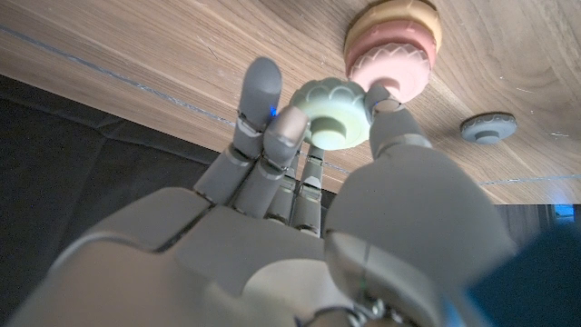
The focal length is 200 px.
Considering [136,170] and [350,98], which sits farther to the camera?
[136,170]

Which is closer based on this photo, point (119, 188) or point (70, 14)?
point (70, 14)

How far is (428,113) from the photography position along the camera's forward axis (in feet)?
1.01

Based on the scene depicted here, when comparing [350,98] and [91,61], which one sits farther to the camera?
[91,61]

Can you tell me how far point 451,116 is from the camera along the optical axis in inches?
12.09

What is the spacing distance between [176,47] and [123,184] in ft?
1.47

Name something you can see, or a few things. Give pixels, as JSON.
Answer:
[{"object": "pale-green scalloped disc", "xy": [331, 114]}]

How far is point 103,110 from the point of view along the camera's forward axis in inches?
21.68

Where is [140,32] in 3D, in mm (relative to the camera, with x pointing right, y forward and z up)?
(-208, 274, 173)

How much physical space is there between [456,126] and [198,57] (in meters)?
0.41

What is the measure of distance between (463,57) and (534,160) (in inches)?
12.42

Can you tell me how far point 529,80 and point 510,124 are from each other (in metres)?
0.07

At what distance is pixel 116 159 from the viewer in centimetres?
55.8

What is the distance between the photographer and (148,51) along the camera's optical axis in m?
0.31

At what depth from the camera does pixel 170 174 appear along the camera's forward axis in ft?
2.01

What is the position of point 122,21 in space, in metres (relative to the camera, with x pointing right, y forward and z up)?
(-0.224, 0.264, 0.180)

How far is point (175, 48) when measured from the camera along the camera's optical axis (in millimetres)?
289

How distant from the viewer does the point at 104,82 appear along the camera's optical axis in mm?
415
